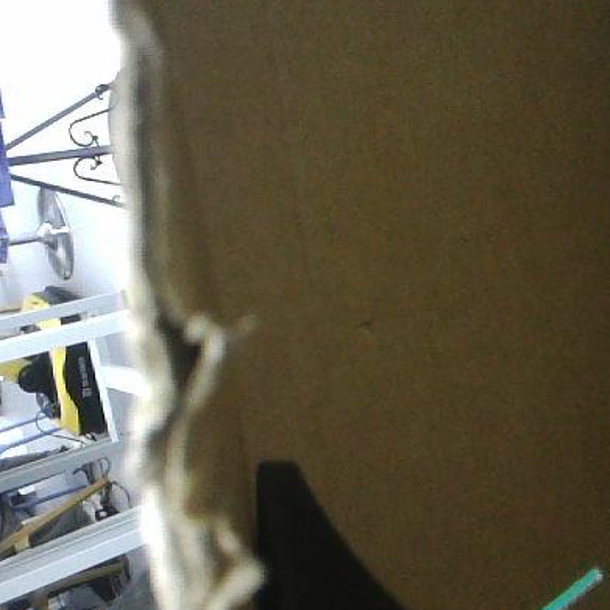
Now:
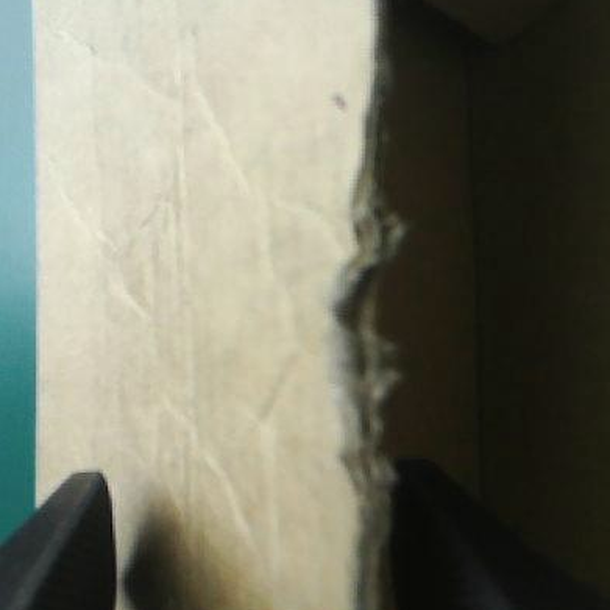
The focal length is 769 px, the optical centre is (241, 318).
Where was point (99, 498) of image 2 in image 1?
on the gripper
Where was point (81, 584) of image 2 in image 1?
on the gripper
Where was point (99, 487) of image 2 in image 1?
on the gripper
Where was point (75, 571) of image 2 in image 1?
on the gripper
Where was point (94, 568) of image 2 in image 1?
on the gripper
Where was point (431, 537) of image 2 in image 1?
on the gripper
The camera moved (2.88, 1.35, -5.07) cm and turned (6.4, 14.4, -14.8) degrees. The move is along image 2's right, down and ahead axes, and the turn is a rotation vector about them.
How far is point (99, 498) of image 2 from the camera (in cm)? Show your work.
Match in image 1: it moves with the camera, so can't triangulate
Depth by eye ~ 10.9 cm
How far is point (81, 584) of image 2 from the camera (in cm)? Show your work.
Match in image 1: it moves with the camera, so can't triangulate
Depth by eye ~ 10.0 cm
